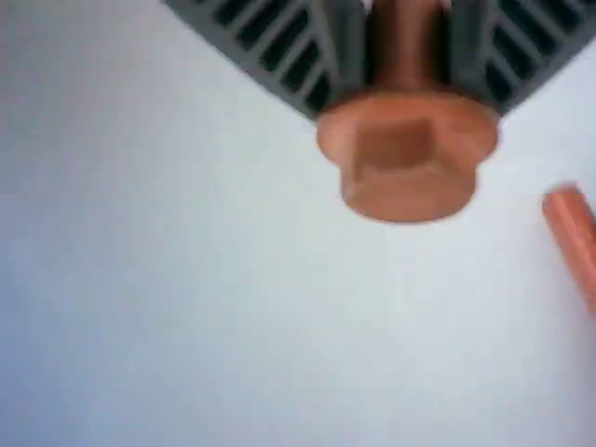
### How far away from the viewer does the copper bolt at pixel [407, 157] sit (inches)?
around 2.6 in

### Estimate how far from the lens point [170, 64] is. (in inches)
around 6.8 in

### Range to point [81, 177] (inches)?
around 7.6 in

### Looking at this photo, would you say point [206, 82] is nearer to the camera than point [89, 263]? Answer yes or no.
yes

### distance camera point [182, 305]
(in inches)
around 8.7 in

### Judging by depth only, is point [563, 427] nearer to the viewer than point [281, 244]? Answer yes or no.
no

